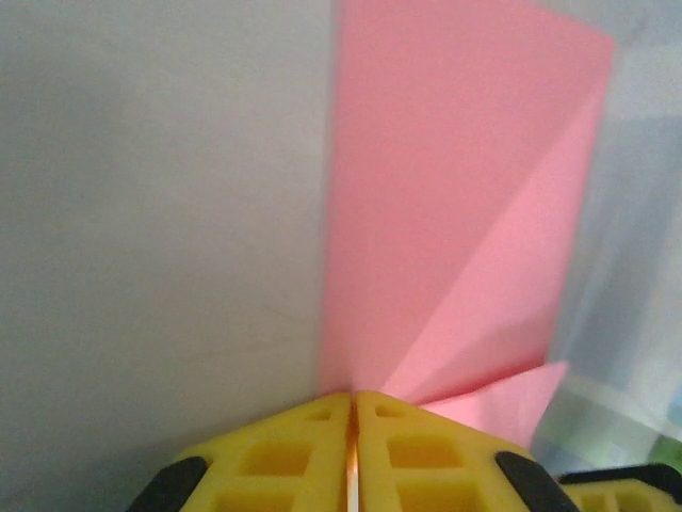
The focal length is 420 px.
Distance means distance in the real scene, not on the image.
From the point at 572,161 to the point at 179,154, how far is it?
12.0 cm

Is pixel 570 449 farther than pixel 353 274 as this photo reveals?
Yes

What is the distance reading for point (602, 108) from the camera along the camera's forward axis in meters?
0.136

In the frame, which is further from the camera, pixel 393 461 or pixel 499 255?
pixel 499 255

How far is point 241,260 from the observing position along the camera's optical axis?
0.070 meters

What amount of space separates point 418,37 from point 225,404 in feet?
0.257

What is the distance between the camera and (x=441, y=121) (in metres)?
0.091

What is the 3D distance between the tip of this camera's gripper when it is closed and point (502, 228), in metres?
0.064

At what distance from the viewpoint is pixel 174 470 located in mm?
60

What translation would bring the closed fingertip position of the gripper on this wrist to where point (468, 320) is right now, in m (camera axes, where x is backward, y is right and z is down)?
(-0.021, 0.033, -0.017)

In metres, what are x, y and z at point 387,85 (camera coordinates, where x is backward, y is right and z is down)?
(-0.080, 0.009, -0.033)

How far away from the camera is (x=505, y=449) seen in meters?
0.065

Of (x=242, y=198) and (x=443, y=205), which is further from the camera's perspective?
(x=443, y=205)

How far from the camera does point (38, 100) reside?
0.049 m

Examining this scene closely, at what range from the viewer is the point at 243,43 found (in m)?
0.062

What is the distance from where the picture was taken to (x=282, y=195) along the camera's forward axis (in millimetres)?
72

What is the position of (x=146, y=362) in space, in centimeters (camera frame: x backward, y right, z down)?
(-6.4, -3.0, 1.6)

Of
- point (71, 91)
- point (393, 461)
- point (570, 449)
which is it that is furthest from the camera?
point (570, 449)

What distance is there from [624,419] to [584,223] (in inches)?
5.94

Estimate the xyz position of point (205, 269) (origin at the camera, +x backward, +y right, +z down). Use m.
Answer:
(-0.066, -0.022, 0.002)

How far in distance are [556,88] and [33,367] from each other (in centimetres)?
13.3

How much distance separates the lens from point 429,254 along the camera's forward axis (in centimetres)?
9.9

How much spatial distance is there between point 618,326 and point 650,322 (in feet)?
0.153

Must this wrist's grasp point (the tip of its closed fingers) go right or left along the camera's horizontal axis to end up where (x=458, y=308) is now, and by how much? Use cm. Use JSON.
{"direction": "right", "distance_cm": 2.9}

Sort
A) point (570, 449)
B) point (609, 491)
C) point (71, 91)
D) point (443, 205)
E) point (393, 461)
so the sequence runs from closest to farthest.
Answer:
1. point (71, 91)
2. point (393, 461)
3. point (443, 205)
4. point (609, 491)
5. point (570, 449)

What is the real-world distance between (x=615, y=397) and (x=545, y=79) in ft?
0.579

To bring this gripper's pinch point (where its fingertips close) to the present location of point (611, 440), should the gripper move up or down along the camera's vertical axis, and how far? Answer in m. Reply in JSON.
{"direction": "down", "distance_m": 0.064}
